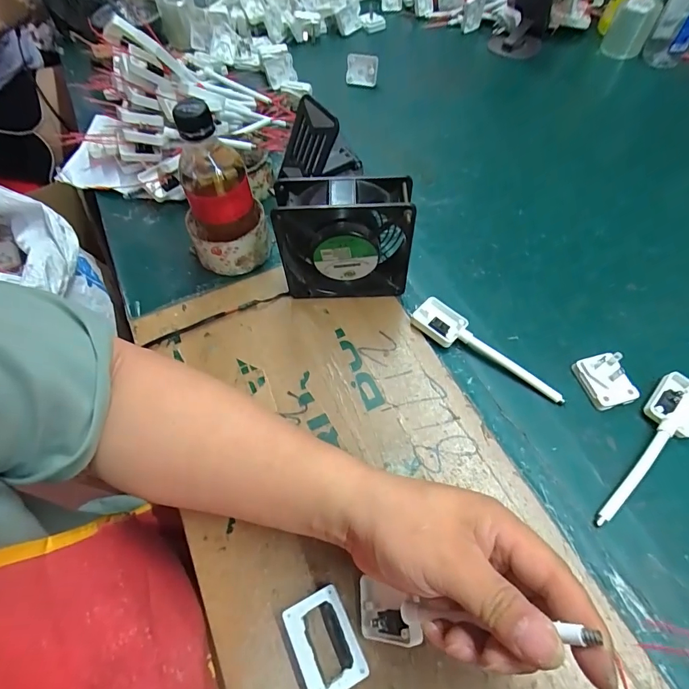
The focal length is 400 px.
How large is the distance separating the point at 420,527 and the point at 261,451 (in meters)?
0.111

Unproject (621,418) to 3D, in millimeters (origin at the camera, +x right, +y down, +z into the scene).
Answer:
(244, 65, 352)

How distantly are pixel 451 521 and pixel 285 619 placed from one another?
0.147 metres

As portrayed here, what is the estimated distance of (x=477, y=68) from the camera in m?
0.721

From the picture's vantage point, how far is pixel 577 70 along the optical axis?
680 mm

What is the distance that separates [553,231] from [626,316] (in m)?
0.127

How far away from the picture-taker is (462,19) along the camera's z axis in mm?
685

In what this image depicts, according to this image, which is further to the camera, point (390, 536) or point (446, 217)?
point (446, 217)

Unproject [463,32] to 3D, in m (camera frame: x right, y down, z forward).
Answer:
(0.204, -0.537, 0.688)

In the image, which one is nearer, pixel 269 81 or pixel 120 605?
pixel 120 605

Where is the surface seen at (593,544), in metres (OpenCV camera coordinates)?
(0.189, 0.152, 0.304)

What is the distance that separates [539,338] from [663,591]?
215mm

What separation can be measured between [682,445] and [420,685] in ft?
0.926

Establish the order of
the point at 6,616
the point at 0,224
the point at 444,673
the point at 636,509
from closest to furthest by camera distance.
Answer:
1. the point at 6,616
2. the point at 444,673
3. the point at 636,509
4. the point at 0,224

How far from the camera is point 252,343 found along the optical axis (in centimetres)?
40.1

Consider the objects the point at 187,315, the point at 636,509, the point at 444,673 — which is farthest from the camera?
the point at 187,315

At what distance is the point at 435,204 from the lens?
1.624ft

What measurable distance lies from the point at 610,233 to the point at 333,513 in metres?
0.443

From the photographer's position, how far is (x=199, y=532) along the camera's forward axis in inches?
12.44

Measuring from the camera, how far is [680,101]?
0.614 meters

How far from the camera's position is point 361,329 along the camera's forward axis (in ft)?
1.321

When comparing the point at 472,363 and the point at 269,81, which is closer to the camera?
the point at 472,363

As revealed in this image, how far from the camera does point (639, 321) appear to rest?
401 millimetres
